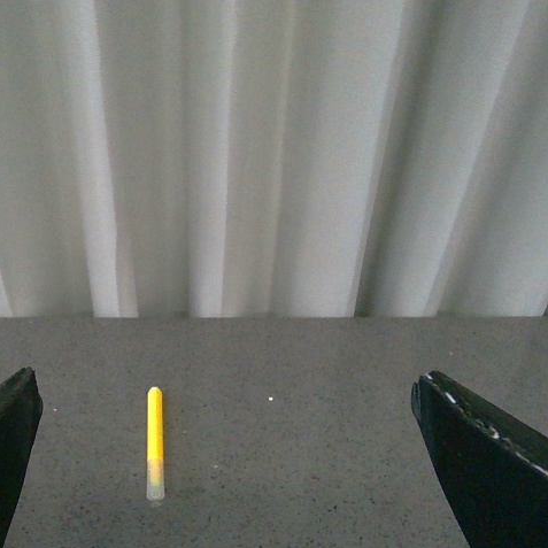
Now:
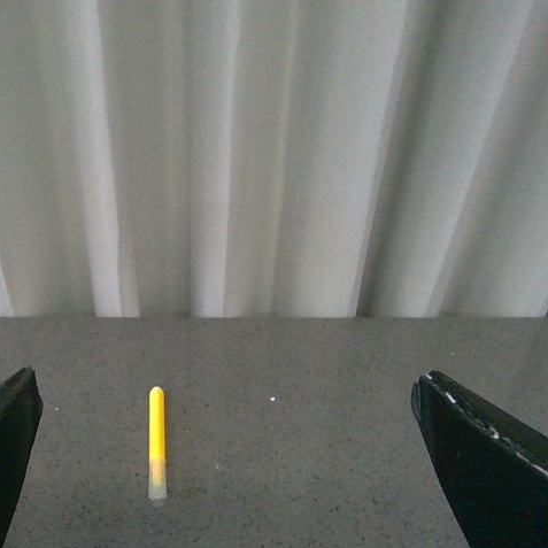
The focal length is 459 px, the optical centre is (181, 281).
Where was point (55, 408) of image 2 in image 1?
[53, 408]
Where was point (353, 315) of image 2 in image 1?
[351, 315]
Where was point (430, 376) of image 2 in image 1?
on the gripper
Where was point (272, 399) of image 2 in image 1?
[271, 399]
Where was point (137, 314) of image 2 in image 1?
[135, 314]
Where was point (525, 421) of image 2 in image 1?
[523, 420]
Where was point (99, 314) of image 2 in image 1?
[97, 314]
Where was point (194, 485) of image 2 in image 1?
[192, 485]
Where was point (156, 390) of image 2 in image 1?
[155, 390]
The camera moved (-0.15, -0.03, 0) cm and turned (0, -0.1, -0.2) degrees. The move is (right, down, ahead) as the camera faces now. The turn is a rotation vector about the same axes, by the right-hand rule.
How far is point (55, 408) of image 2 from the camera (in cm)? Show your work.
Match in image 1: (53, 408)
Lens distortion: small
With the camera's turn undone = (53, 408) rotated by (0, 0.1, 0.2) degrees = (53, 407)
Shift in x = 53 - 55 = -2 px, too small to triangulate
Depth by eye ≈ 49.4 cm
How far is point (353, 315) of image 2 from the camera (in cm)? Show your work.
Match in image 1: (351, 315)
Lens distortion: small
With the camera's turn undone = (351, 315) rotated by (0, 0.1, 0.2) degrees = (352, 316)
Shift in x = 352 - 353 = -1 px, too small to triangulate
Depth by eye ≈ 66.1 cm
